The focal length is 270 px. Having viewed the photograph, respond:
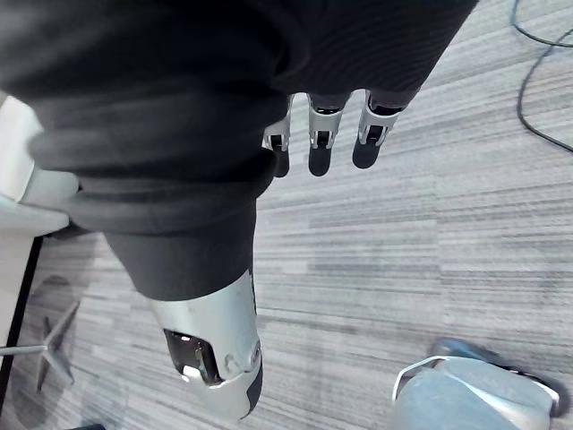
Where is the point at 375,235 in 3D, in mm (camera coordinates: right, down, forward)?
(207, 22, 579)

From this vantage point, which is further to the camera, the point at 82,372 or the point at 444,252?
the point at 82,372

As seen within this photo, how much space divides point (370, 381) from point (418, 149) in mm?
481

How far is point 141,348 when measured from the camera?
0.915m

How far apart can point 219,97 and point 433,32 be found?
0.183 ft

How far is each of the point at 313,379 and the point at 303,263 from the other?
246mm

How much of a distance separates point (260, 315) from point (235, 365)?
24.77 inches

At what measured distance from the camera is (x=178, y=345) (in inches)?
2.85

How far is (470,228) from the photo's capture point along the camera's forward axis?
494 mm

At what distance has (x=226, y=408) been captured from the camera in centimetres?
8.4

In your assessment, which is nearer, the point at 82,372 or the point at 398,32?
the point at 398,32

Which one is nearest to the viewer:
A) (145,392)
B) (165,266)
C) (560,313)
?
(165,266)

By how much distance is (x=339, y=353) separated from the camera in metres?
0.551

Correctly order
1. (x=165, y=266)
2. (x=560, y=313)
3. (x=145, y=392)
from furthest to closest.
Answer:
(x=145, y=392) → (x=560, y=313) → (x=165, y=266)

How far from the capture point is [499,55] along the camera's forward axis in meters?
0.543

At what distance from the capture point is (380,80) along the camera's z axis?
0.272ft

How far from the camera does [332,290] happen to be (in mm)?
594

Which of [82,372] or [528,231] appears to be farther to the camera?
[82,372]

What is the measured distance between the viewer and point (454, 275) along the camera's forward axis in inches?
19.17

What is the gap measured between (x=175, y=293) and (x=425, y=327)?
21.09 inches

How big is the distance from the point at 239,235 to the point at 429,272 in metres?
0.536

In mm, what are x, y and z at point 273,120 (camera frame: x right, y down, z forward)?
(-1, -25, 64)

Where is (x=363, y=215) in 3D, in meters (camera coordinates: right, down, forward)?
(0.190, -0.022, 0.605)
